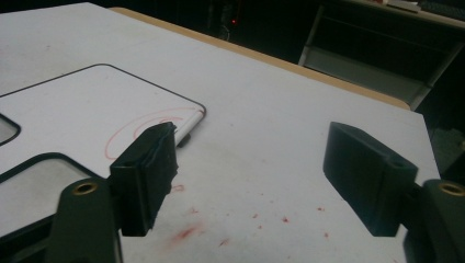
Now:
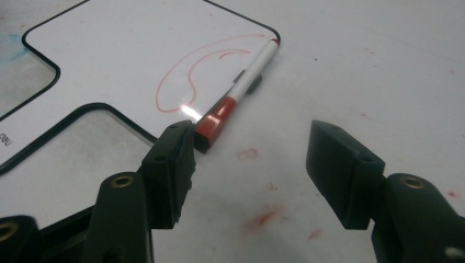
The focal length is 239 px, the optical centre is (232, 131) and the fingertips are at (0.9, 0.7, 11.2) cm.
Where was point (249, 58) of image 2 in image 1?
[181, 123]
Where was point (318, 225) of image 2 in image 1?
[227, 235]
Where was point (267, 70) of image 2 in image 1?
[194, 131]
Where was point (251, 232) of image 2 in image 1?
[175, 243]
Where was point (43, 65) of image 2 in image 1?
[4, 125]
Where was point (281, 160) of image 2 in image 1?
[202, 192]
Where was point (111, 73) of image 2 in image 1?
[68, 131]
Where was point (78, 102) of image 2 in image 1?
[36, 152]
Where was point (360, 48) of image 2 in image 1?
[263, 118]
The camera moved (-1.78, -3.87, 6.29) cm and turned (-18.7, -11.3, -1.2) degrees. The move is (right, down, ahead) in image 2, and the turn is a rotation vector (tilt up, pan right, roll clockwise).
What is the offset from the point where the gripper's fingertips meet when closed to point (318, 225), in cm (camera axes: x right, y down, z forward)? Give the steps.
In image 1: (227, 235)
Lens distortion: small
Corrected for the turn = (227, 235) rotated by (18.7, 11.3, 1.2) degrees = (272, 152)
Parallax in y = 152 - 225 = -73 px
Pixels from centre = 152 - 131 = 21 px
Depth = (focal length * move down - pixels from centre * move ahead) / parallax = (239 * (-3.87) - 21 * 6.29) / (-73) = (-924.93 - 132.09) / (-73) = -1057.02 / (-73) = 14.5 cm
Right of the camera = (x - centre x) * depth / focal length = (318 - 232) * 14.5 / 239 = 5.2 cm
Down from the camera = (y - centre y) * depth / focal length = (225 - 131) * 14.5 / 239 = 5.7 cm
Offset = (right, down, depth) - fingertips = (5.2, 5.7, 14.5) - (0.9, 0.7, 11.2) = (4.3, 5.0, 3.3) cm
Would the fingertips close on that exact spot? no
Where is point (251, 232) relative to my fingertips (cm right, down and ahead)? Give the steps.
In image 1: (175, 243)
Lens distortion: small
Corrected for the turn = (175, 243) rotated by (18.7, 11.3, 1.2) degrees = (225, 155)
Parallax in y = 155 - 232 = -77 px
Pixels from centre = 155 - 131 = 24 px
Depth = (focal length * move down - pixels from centre * move ahead) / parallax = (239 * (-3.87) - 24 * 6.29) / (-77) = (-924.93 - 150.96) / (-77) = -1075.89 / (-77) = 14.0 cm
Right of the camera = (x - centre x) * depth / focal length = (251 - 232) * 14.0 / 239 = 1.1 cm
Down from the camera = (y - centre y) * depth / focal length = (232 - 131) * 14.0 / 239 = 5.9 cm
Offset = (right, down, depth) - fingertips = (1.1, 5.9, 14.0) - (0.9, 0.7, 11.2) = (0.2, 5.2, 2.8) cm
Would the fingertips close on that exact spot? no
